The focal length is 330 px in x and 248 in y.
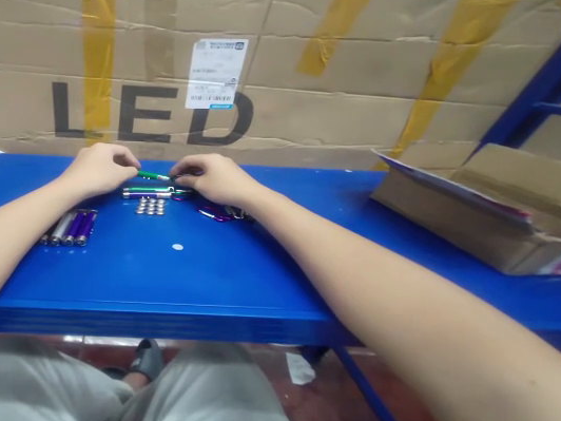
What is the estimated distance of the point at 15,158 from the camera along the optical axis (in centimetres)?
46.0

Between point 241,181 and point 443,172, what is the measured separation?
345 millimetres

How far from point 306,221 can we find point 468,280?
0.178 meters

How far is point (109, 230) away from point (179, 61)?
34.9 centimetres

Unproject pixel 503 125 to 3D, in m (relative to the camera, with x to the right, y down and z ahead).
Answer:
(0.333, -0.192, 0.749)

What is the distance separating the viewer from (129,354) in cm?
98.2

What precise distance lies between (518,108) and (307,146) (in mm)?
319

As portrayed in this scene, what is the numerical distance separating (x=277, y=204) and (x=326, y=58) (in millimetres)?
329

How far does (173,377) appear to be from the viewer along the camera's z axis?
547 millimetres

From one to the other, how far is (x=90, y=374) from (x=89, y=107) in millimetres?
679

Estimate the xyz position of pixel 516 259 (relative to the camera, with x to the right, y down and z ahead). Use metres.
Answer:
(0.207, 0.059, 0.466)

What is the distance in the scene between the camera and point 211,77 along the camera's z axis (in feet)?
1.636

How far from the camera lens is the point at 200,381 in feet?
1.686

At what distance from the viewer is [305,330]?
1.892ft

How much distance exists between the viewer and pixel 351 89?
1.970 feet

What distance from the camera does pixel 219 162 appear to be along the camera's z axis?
418mm

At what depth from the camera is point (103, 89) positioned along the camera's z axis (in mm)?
449

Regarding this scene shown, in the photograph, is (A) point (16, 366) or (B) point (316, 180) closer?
(A) point (16, 366)

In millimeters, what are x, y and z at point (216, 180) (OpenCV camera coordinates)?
(-70, -47, 408)
